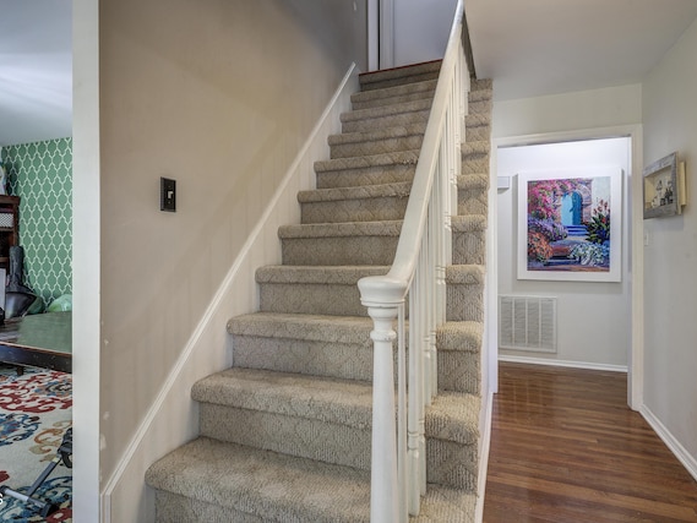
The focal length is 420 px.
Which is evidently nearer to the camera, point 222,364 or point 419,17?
point 222,364

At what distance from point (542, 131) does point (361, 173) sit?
1.54 meters

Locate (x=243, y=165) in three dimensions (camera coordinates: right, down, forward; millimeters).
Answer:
(-500, -451, 1951)

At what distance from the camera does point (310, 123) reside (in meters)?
2.72

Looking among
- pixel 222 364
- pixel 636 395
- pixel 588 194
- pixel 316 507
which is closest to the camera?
pixel 316 507

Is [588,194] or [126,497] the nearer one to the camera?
[126,497]

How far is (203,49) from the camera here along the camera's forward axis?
167cm

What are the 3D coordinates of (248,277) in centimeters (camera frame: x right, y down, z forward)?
(-48, 8, 196)

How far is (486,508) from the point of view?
1832 millimetres

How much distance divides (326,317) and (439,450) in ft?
2.41

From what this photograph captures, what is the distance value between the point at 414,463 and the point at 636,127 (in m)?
2.99

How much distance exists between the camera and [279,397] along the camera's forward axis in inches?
57.0

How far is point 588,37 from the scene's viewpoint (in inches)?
91.9

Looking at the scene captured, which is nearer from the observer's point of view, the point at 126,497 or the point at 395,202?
the point at 126,497

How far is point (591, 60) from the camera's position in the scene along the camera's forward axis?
103 inches

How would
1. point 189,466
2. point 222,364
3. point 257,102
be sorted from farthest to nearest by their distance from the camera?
point 257,102, point 222,364, point 189,466

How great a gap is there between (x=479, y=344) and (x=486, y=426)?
50.3 inches

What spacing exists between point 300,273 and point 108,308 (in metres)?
0.88

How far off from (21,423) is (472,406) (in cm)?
268

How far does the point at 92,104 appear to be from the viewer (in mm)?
1198

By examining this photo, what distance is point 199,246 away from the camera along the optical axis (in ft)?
5.39

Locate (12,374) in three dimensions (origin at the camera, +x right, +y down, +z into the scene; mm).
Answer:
(-2957, 992, 3547)

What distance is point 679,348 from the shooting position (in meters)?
2.37
